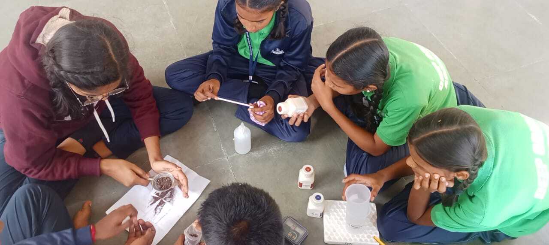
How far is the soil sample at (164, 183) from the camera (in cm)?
162.0
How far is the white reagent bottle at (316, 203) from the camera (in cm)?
162.5
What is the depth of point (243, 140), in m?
1.769
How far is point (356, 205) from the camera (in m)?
1.577
